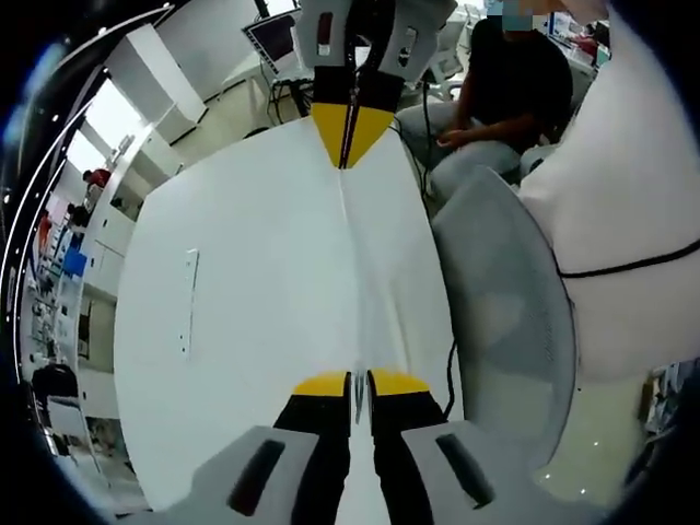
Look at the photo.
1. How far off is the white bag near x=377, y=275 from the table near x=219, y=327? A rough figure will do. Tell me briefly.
Close to 36 cm.
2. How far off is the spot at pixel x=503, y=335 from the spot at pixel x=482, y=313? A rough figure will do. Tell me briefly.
Close to 5 cm.
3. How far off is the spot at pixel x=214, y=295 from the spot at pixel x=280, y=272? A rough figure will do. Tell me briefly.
Close to 18 cm.
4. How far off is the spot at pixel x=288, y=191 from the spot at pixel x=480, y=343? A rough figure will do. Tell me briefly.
Close to 52 cm.
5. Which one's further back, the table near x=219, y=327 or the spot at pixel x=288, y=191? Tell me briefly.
the spot at pixel x=288, y=191
